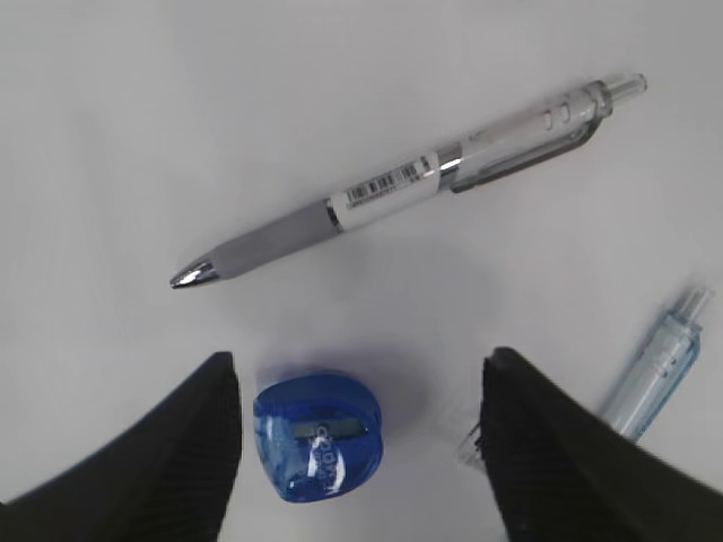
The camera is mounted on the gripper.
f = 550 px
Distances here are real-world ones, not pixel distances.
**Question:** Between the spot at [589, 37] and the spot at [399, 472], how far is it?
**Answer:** Around 15.1 cm

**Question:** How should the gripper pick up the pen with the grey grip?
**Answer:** Close the jaws across its barrel near the middle, so it stays balanced.

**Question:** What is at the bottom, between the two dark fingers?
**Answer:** It is a shiny, rounded blue object with pale lettering, which looks like a pencil sharpener.

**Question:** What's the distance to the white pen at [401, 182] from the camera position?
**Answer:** Around 16.0 cm

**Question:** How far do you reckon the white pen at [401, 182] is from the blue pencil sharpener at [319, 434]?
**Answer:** Around 8.0 cm

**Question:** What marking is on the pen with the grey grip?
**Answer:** A black barcode

